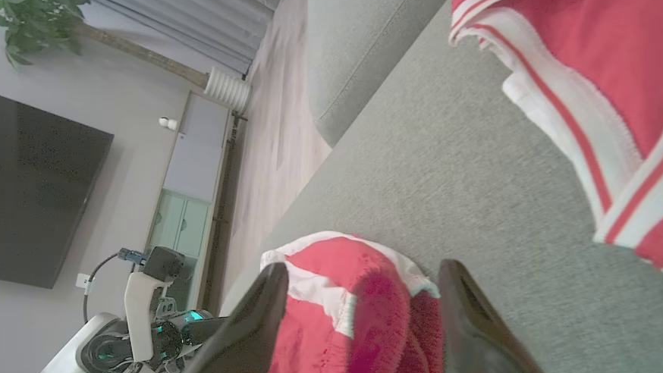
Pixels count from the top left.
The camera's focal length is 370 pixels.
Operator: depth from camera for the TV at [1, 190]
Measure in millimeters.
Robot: about 2289 millimeters
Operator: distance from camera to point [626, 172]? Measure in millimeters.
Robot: about 123 millimeters
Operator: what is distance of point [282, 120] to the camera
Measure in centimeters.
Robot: about 228.7 centimeters
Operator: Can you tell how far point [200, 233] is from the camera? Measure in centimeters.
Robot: about 246.7 centimeters
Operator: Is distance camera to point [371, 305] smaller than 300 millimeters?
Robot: yes
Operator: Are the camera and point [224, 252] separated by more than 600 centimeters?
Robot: no
